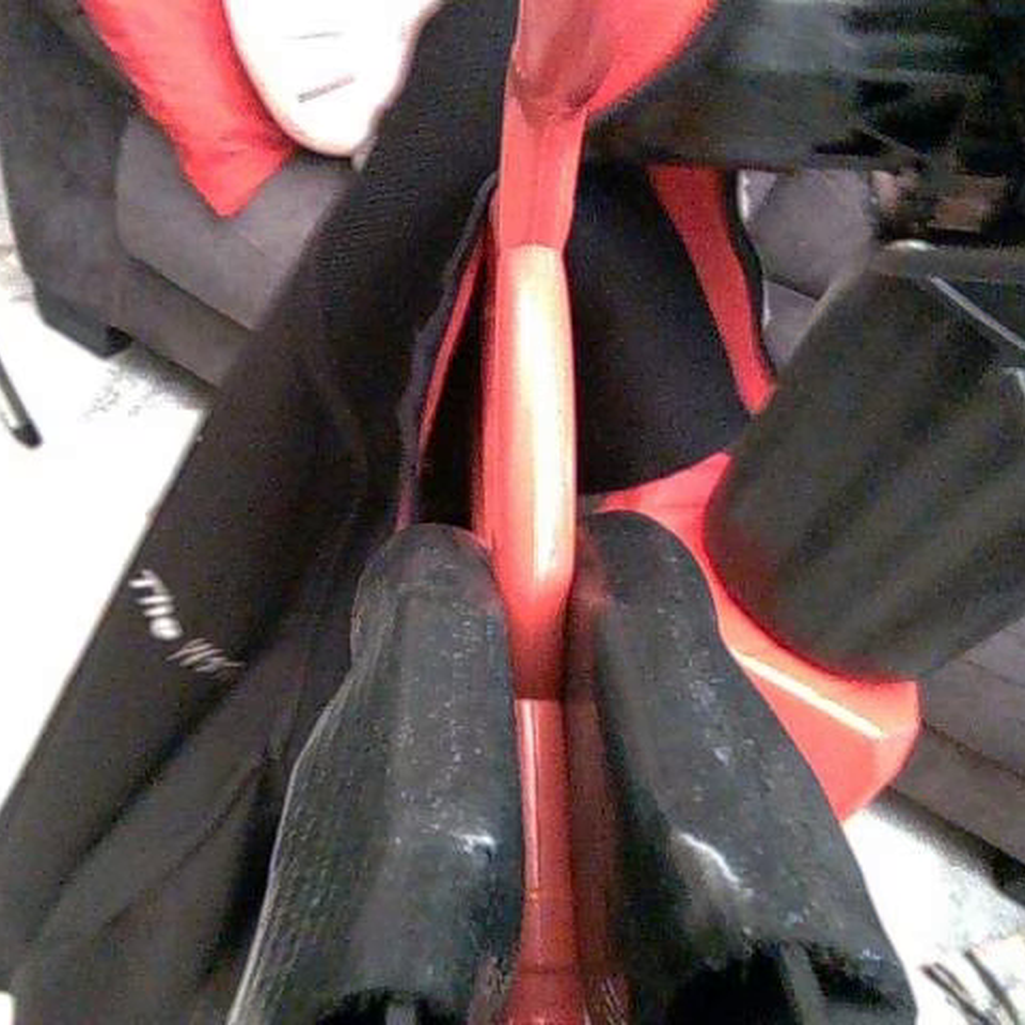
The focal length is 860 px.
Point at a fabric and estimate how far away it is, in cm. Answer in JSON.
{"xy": [169, 43], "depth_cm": 83.4}
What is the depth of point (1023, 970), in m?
1.052
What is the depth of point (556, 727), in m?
0.081
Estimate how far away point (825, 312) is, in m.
0.650
